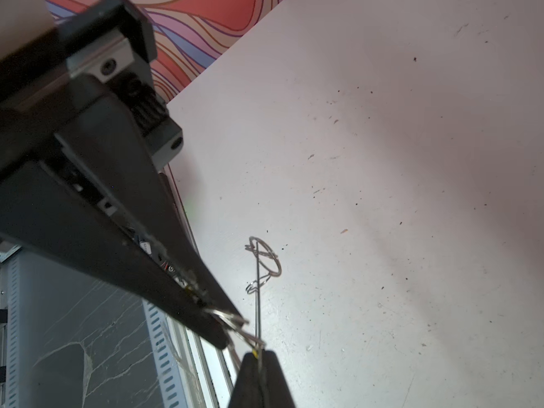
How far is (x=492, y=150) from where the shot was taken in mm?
353

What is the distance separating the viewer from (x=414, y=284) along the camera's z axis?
33.6cm

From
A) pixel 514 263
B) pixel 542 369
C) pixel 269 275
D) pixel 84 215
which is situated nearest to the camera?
pixel 84 215

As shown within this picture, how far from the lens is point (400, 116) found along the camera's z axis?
0.409 m

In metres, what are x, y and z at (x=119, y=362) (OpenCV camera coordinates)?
(-0.252, 0.245, 0.441)

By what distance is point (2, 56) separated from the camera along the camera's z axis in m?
0.072

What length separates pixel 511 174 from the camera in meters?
0.338

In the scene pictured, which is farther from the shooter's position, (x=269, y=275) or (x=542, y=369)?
(x=269, y=275)

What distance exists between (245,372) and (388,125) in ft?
1.321

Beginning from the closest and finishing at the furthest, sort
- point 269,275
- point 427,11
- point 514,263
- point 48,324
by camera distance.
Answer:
point 514,263 → point 269,275 → point 427,11 → point 48,324

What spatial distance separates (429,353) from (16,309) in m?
0.781

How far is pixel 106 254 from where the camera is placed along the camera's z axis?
0.077 meters

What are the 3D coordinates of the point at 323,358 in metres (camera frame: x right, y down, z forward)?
(0.062, 0.178, 0.345)

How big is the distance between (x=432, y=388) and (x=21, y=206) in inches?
14.74

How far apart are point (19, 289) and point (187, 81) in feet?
1.929

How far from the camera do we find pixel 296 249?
40.2 centimetres

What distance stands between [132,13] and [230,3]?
0.594m

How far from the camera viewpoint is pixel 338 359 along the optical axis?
0.339 metres

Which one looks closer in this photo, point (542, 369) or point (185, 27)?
point (542, 369)

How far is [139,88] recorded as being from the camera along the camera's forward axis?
0.116 m

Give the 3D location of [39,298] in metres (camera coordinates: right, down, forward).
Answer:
(-0.493, 0.188, 0.558)

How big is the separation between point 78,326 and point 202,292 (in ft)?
1.841

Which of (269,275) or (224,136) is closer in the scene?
(269,275)
